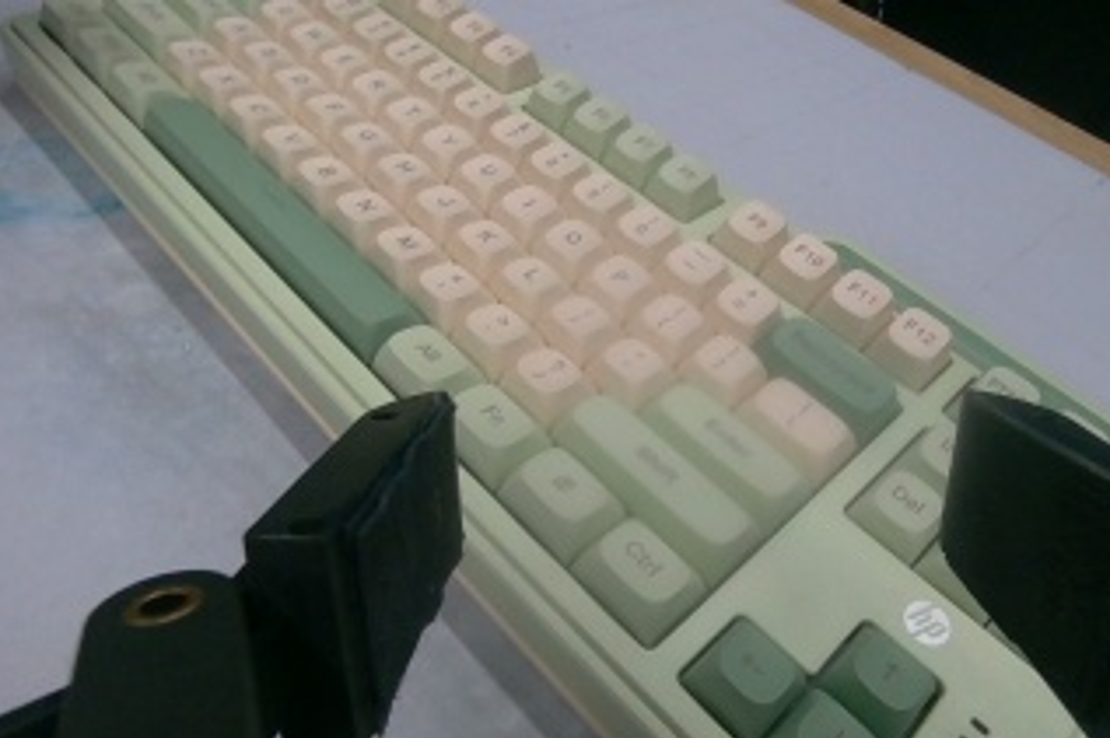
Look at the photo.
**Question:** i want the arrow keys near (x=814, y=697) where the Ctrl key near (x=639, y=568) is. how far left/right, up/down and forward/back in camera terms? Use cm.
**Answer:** 3.3 left, 2.2 up, 0.9 forward

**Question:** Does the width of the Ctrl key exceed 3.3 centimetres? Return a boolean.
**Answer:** False

